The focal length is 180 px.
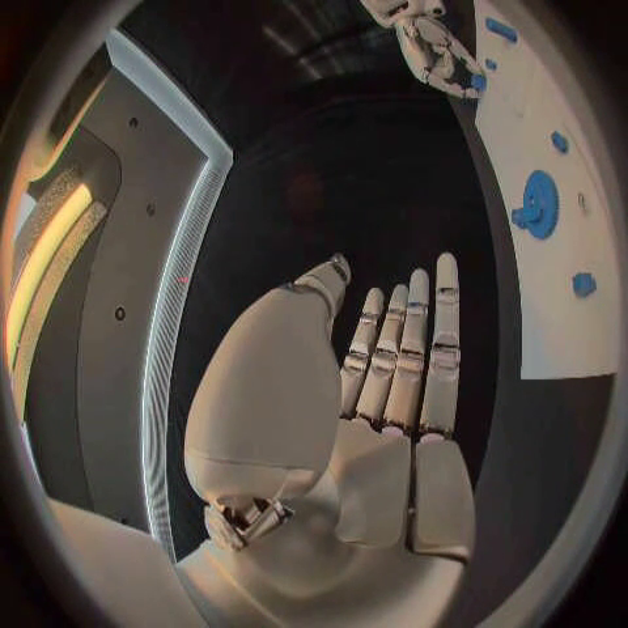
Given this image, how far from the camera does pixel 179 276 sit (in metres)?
1.037

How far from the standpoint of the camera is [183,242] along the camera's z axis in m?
1.054
